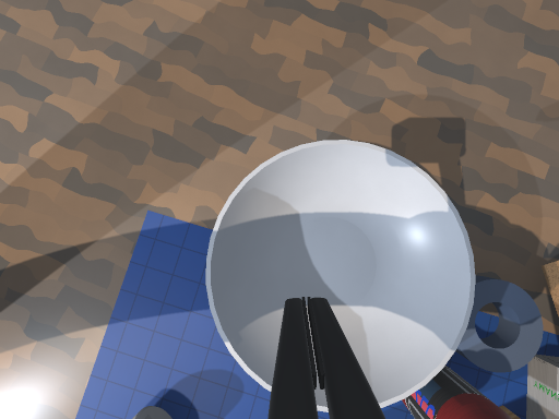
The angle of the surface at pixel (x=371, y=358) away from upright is 43°.
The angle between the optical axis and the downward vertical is 5°.
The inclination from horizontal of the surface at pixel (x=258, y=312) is 42°.
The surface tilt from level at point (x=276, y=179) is 54°.
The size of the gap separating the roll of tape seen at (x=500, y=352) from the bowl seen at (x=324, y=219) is 1.7 cm.
